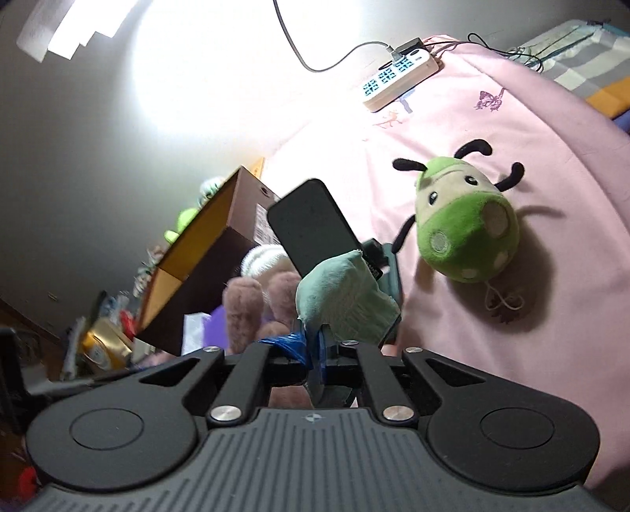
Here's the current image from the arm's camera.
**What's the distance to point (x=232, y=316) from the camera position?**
26.0 cm.

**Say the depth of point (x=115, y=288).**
123.6 cm.

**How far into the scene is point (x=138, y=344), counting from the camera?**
83.9 cm.

